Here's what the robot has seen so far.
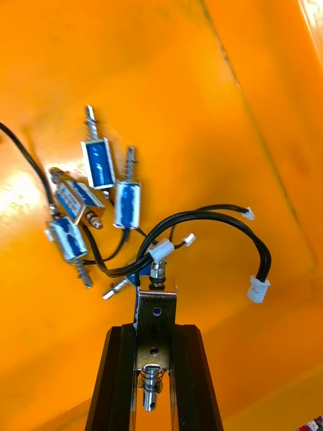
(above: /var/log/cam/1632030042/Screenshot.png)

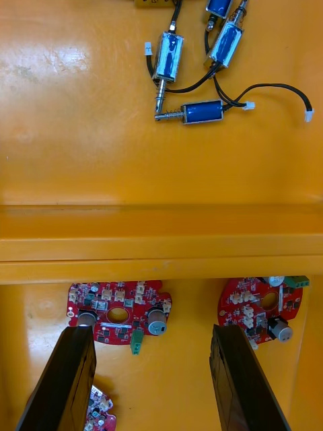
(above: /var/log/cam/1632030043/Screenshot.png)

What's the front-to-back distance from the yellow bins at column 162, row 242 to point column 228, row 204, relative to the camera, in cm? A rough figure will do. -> 7 centimetres
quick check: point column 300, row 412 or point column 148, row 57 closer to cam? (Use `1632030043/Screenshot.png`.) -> point column 148, row 57
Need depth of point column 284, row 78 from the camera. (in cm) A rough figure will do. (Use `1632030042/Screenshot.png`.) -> 14 centimetres
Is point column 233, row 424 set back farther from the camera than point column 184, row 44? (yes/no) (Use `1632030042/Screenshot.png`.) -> no
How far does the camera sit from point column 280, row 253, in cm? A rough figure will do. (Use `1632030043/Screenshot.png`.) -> 17 centimetres
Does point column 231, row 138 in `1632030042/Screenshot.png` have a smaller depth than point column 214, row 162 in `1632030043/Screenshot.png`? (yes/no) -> yes
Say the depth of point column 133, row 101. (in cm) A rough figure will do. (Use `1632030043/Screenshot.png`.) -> 20 centimetres
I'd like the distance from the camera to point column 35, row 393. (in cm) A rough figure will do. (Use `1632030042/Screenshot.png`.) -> 20 centimetres
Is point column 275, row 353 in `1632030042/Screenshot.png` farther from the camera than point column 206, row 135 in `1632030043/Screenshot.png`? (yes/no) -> no
